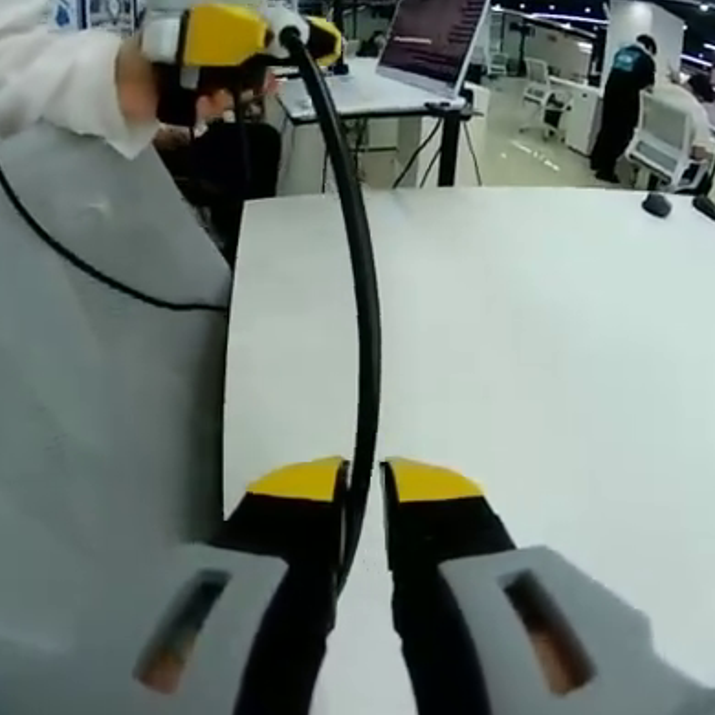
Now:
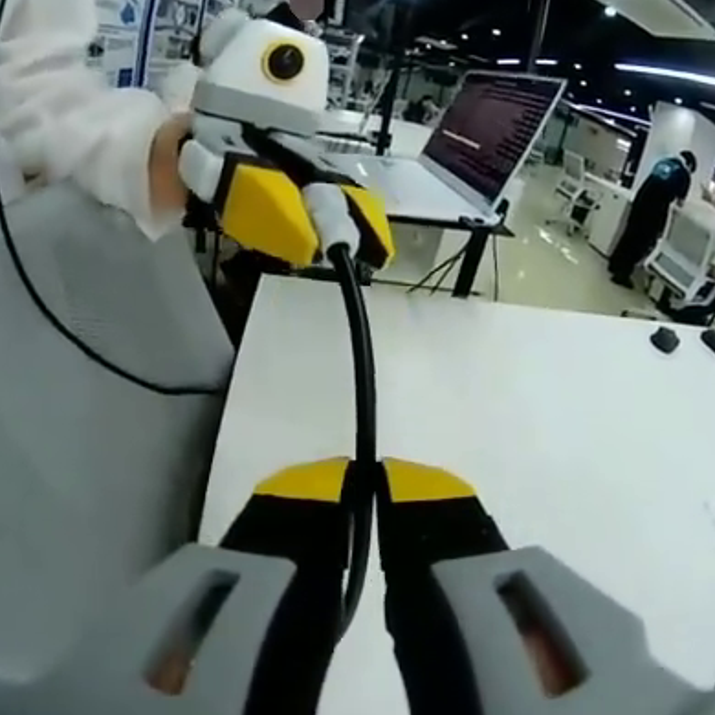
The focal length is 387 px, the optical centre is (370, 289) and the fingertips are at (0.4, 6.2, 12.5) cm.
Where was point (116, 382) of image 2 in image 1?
[118, 301]
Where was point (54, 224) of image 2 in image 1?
[35, 155]
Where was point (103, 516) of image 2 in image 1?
[121, 442]
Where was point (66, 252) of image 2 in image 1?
[51, 178]
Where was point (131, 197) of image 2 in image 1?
[103, 119]
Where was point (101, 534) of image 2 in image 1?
[121, 462]
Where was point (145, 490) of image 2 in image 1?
[162, 411]
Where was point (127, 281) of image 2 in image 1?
[112, 201]
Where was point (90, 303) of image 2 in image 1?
[81, 224]
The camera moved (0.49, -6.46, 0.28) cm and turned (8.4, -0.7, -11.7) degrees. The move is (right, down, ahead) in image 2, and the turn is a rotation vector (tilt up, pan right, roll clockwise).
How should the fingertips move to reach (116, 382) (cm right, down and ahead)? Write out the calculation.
Match in image 1: (118, 301)
Lens distortion: too large to triangulate
Depth by eye ≈ 23.9 cm
Right of the camera ≈ -19.1 cm
Down from the camera ≈ 7.0 cm
Offset = (right, down, depth) − fingertips = (-19.1, 7.0, 23.9) − (0.4, 6.2, 12.5) = (-19.5, 0.8, 11.4) cm
Would the fingertips close on that exact spot? no
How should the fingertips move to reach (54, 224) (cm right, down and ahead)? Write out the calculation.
Match in image 1: (35, 155)
Lens distortion: too large to triangulate
Depth by eye ≈ 19.8 cm
Right of the camera ≈ -21.8 cm
Down from the camera ≈ -4.5 cm
Offset = (right, down, depth) − fingertips = (-21.8, -4.5, 19.8) − (0.4, 6.2, 12.5) = (-22.2, -10.7, 7.3) cm
Would the fingertips close on that exact spot? no
